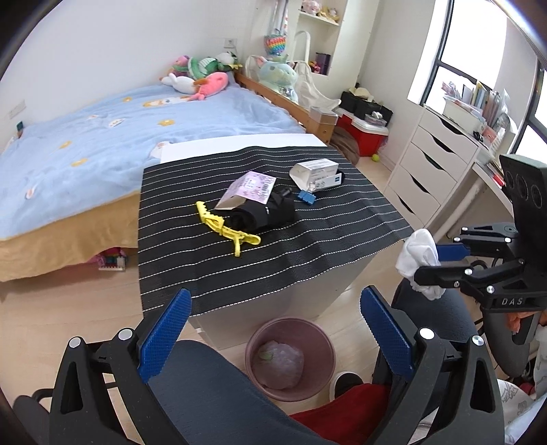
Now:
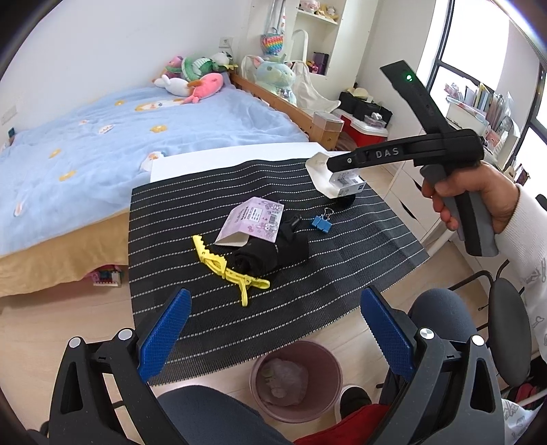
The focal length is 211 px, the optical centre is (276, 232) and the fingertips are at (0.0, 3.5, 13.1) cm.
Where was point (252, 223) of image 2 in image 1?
[247, 189]
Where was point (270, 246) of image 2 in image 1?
[262, 207]
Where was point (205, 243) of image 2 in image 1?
[207, 207]
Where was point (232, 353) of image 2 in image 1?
[225, 296]
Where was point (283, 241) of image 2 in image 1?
[273, 204]
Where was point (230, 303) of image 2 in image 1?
[225, 255]
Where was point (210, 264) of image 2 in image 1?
[210, 222]
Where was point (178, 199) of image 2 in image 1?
[185, 176]
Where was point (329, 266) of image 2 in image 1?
[314, 230]
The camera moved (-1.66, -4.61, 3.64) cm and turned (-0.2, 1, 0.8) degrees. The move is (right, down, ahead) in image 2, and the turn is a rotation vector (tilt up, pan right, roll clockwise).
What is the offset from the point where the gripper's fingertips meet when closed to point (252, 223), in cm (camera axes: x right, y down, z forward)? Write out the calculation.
Match in image 1: (247, 189)
Lens distortion: small
Without the rotation = (247, 189) rotated by (0.2, -1, -0.8) degrees = (243, 189)
Parallax in y = 189 − 223 = -34 px
Pixels from centre = 189 − 232 = -43 px
Depth = (focal length × move down − pixels from centre × move ahead) / parallax = (211 × (-4.61) − (-43) × 3.64) / (-34) = (-972.71 − (-156.52)) / (-34) = -816.19 / (-34) = 24.0 cm
Right of the camera = (x − centre x) × depth / focal length = (252 − 276) × 24.0 / 211 = -2.7 cm
Down from the camera = (y − centre y) × depth / focal length = (223 − 232) × 24.0 / 211 = -1.0 cm
From the fingertips = (right, down, depth) − fingertips = (-2.7, -1.0, 24.0) − (0.0, 3.5, 13.1) = (-2.7, -4.5, 10.9) cm
Between the fingers? no
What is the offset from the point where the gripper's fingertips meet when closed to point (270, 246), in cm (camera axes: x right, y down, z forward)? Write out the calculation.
Match in image 1: (262, 207)
Lens distortion: small
Without the rotation = (262, 207) rotated by (0.2, -1, -0.8) degrees = (258, 206)
Parallax in y = 206 − 246 = -40 px
Pixels from centre = 206 − 232 = -26 px
Depth = (focal length × move down − pixels from centre × move ahead) / parallax = (211 × (-4.61) − (-26) × 3.64) / (-40) = (-972.71 − (-94.64)) / (-40) = -878.07 / (-40) = 22.0 cm
Right of the camera = (x − centre x) × depth / focal length = (270 − 276) × 22.0 / 211 = -0.6 cm
Down from the camera = (y − centre y) × depth / focal length = (246 − 232) × 22.0 / 211 = 1.5 cm
From the fingertips = (right, down, depth) − fingertips = (-0.6, 1.5, 22.0) − (0.0, 3.5, 13.1) = (-0.6, -2.0, 8.9) cm
Between the fingers? no
